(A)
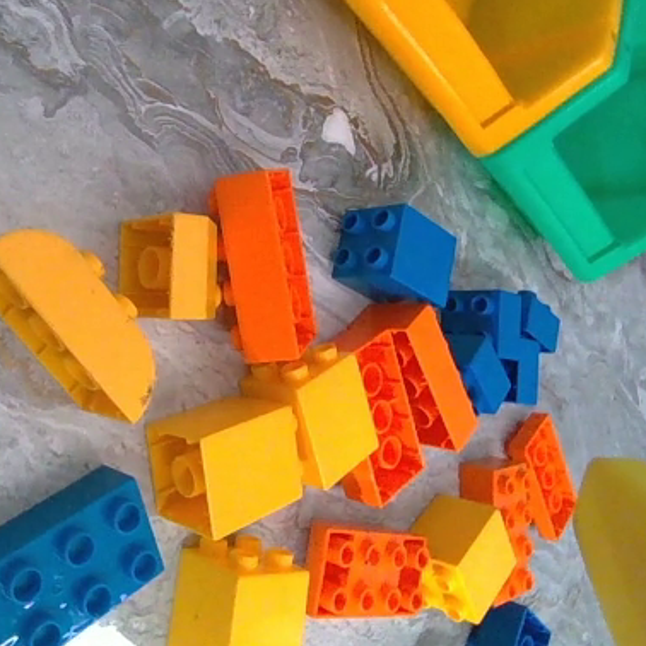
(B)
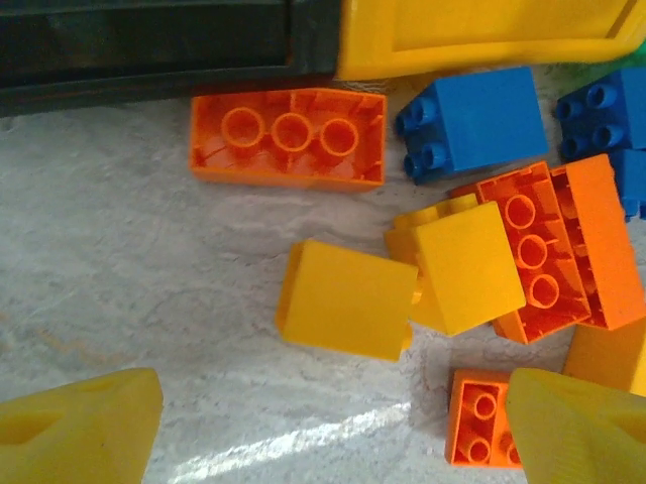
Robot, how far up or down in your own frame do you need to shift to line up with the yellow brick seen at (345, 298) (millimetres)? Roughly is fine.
3 millimeters up

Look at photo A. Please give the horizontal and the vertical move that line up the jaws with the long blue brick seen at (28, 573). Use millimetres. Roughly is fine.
56 millimeters left, then 82 millimeters down

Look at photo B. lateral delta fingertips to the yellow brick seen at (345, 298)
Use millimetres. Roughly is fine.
4 millimeters right

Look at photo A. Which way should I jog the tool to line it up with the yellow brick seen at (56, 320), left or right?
Left

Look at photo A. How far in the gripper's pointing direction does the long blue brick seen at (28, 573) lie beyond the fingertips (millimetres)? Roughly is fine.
51 millimeters

